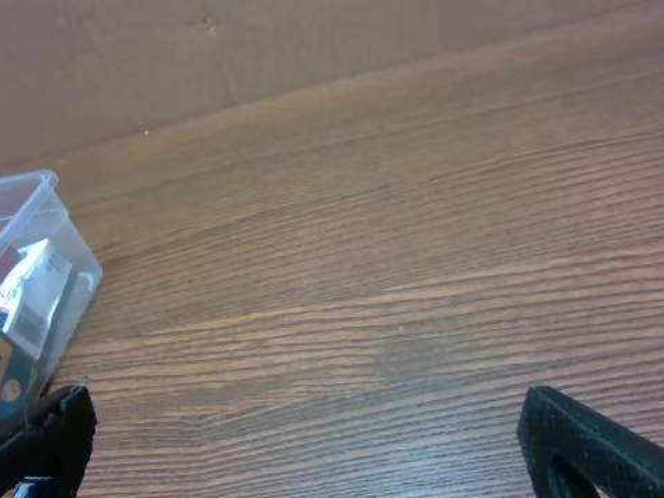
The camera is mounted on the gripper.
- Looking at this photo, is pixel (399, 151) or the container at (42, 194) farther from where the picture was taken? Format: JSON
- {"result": "pixel (399, 151)"}
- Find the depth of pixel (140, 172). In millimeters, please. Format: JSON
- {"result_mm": 512}
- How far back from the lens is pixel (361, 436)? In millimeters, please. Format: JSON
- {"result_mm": 238}
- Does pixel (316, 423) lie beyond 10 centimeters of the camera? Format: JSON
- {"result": true}
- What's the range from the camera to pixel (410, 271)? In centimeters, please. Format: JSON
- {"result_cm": 31.6}
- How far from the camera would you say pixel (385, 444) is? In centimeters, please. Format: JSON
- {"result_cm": 23.2}
